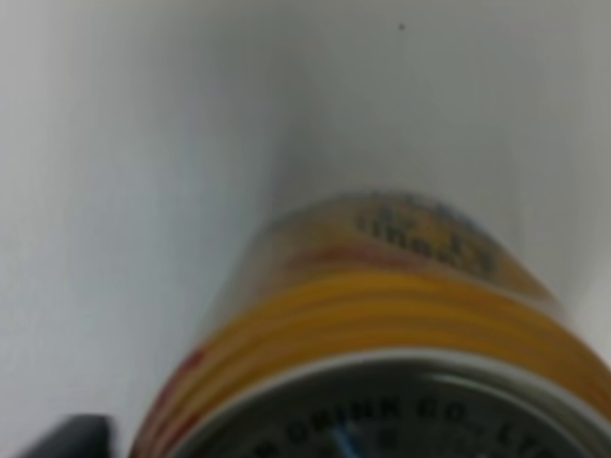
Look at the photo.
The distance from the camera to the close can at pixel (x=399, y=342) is 85 mm.
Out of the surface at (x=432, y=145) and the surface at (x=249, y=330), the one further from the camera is the surface at (x=432, y=145).
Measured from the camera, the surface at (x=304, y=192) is 160 mm away.
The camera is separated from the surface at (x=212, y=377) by 91 mm.
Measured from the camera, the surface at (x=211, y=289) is 164 mm away.
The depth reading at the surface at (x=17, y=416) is 170 mm.
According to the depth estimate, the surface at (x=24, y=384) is 169 mm from the camera.
